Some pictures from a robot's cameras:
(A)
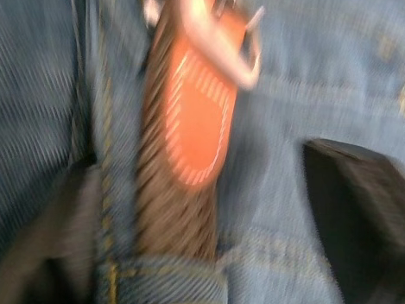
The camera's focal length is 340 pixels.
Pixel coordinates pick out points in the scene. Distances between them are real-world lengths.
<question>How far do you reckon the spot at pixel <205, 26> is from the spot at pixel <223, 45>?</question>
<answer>About 0.3 in.</answer>
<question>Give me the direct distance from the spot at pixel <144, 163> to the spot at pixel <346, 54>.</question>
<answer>About 4.7 in.</answer>
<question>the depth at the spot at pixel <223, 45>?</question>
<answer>About 3.7 in.</answer>
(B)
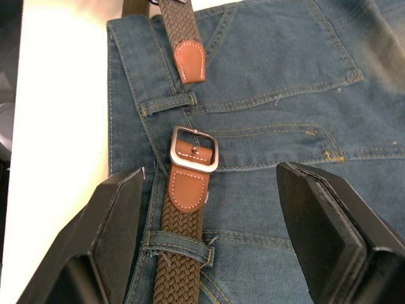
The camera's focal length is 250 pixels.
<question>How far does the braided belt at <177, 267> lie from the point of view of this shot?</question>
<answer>About 5.6 in.</answer>
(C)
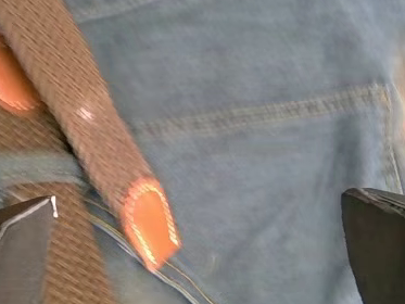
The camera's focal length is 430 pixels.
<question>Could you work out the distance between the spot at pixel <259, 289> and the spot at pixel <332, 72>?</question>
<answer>About 5.3 in.</answer>
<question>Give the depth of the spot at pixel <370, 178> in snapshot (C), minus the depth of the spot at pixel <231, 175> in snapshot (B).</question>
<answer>2.8 in.</answer>
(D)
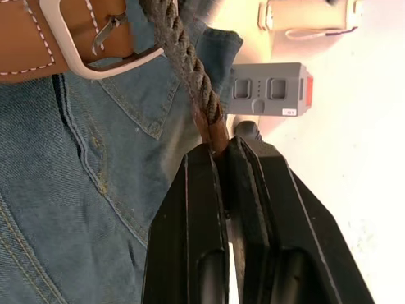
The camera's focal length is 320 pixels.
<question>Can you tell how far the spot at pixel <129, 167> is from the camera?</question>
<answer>About 11.4 in.</answer>
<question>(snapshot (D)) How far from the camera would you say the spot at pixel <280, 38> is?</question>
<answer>About 30.5 in.</answer>
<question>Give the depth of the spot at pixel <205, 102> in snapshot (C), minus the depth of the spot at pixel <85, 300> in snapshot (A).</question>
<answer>6.1 in.</answer>
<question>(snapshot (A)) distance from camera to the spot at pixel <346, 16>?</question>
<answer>About 6.6 in.</answer>
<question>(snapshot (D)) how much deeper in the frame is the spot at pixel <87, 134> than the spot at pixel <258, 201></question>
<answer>About 6.6 in.</answer>
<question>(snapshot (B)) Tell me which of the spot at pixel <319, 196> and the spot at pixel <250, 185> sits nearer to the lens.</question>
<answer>The spot at pixel <319, 196>.</answer>
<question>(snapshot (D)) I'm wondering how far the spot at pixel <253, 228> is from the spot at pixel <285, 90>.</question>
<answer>About 18.2 in.</answer>
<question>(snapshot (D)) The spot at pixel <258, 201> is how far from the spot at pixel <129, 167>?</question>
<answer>About 9.2 in.</answer>
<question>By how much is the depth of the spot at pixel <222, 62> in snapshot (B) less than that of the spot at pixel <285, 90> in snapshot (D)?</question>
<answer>9.7 in.</answer>
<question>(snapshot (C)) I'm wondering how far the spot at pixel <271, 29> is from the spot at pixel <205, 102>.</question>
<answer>About 2.5 in.</answer>
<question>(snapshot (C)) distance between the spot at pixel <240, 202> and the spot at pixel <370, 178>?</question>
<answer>About 3.5 in.</answer>
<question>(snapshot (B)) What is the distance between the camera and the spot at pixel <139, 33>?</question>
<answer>About 9.4 in.</answer>
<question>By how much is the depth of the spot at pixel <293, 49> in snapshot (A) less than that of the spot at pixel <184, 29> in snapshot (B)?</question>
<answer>2.7 in.</answer>
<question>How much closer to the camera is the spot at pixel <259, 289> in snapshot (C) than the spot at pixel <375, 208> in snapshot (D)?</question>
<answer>15.2 in.</answer>
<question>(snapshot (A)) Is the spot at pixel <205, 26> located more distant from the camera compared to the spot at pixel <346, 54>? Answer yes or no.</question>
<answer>No.</answer>
